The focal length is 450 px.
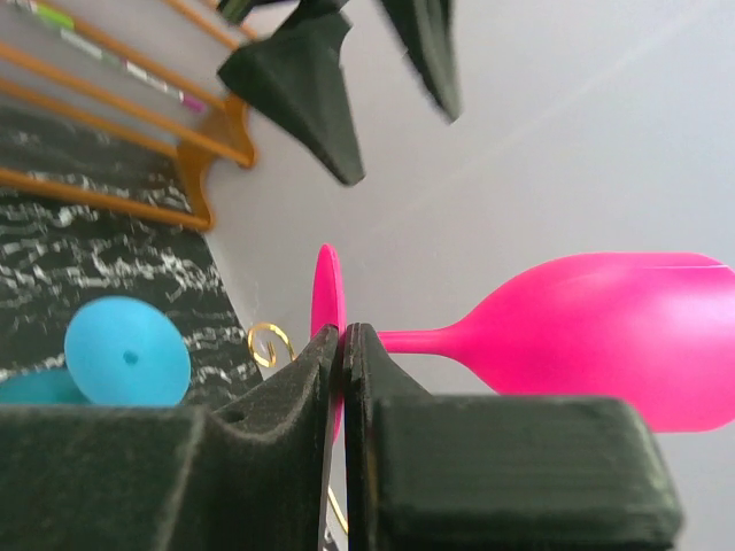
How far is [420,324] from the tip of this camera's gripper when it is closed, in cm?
51.3

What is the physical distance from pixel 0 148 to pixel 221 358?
1.292 feet

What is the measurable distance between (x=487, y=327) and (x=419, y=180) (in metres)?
0.508

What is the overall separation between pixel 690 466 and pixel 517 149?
0.430 m

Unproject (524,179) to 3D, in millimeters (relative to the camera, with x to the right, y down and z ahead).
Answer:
(207, -133, 599)

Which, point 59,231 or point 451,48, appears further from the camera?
point 59,231

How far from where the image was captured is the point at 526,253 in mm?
596

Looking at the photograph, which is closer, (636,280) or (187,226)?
(636,280)

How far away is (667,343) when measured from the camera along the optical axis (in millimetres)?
164

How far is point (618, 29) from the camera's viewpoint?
55.4 cm

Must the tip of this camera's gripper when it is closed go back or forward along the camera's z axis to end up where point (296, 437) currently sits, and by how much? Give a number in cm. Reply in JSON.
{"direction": "back", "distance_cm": 7.4}

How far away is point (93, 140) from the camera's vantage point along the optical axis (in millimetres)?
706

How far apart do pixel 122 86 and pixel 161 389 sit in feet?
1.718

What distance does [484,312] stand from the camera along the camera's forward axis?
18.3cm

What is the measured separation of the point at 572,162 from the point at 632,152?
2.65 inches

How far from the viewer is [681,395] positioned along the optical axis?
0.542 ft

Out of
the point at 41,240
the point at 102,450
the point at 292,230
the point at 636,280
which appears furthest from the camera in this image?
the point at 292,230

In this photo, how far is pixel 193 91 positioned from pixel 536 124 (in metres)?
0.541

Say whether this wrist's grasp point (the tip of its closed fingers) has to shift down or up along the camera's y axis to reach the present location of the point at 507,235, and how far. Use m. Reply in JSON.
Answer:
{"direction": "up", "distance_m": 0.076}

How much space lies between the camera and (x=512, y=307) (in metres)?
0.178

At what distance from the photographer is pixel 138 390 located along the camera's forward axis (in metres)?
0.253

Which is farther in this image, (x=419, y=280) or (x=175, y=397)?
(x=419, y=280)

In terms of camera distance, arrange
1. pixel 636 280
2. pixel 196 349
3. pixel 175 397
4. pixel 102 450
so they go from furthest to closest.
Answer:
pixel 196 349, pixel 175 397, pixel 636 280, pixel 102 450

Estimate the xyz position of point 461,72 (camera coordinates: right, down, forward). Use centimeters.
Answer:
(13.1, -29.3, 63.6)

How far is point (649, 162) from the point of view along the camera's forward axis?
1.765 feet

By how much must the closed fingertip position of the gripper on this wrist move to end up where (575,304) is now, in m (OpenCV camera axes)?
(0.087, -0.007, 0.021)

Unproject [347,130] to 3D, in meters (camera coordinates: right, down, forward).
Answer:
(-0.010, -0.074, 0.224)
